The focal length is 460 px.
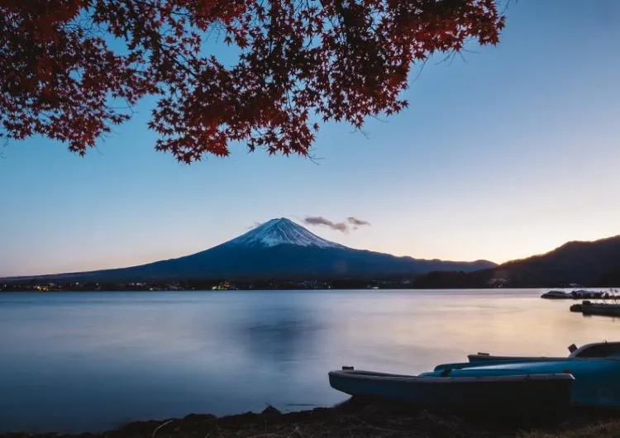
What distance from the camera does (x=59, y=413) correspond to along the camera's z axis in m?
10.4

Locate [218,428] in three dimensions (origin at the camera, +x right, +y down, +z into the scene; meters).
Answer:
(-1.25, 2.87, 6.30)

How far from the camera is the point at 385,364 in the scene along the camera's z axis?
17.9 metres

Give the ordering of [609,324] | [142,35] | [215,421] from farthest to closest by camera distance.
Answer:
[609,324] > [215,421] > [142,35]

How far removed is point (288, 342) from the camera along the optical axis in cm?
2552

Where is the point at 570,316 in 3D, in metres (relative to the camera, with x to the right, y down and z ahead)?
(23.47, 8.74, 41.41)

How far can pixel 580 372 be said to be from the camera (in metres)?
7.69

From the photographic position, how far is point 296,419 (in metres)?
7.75

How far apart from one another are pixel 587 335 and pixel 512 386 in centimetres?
2370

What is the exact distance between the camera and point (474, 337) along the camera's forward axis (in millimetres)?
26859

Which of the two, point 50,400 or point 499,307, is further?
point 499,307

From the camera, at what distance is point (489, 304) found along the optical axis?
73.9 meters

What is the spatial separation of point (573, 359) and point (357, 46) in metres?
6.69

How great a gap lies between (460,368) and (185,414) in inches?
237

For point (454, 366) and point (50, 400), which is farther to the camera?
point (50, 400)

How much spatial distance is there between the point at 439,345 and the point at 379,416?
17.5m

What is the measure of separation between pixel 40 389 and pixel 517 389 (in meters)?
12.6

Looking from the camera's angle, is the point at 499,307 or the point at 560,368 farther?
the point at 499,307

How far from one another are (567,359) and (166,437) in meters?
6.94

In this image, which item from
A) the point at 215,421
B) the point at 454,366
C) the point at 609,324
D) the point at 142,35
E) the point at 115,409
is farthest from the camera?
the point at 609,324

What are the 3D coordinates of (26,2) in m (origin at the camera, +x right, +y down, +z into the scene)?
(-2.42, -1.84, 3.93)

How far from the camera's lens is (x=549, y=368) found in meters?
7.69

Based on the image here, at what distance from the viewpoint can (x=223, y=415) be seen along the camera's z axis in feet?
34.0
